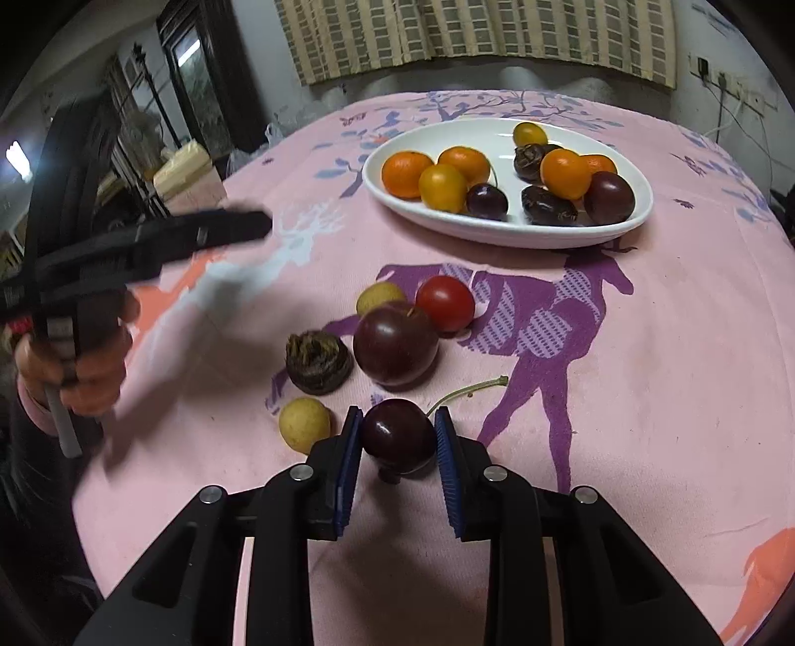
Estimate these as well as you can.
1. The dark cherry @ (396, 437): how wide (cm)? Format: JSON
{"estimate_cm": 2.7}
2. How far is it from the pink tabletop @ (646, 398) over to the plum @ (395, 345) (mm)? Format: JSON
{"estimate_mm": 126}
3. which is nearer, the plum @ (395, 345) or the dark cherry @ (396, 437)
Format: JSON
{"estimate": "dark cherry"}
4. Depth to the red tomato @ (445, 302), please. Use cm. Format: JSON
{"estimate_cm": 14.6}
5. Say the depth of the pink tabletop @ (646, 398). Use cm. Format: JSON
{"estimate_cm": 11.1}
